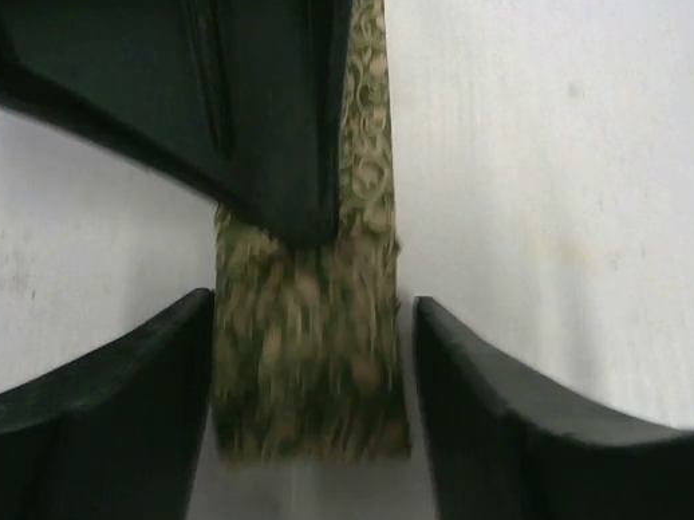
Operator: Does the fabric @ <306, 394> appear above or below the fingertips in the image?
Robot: Below
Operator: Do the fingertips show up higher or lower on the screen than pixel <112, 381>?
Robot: Higher
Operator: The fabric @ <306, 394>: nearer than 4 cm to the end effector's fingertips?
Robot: Yes
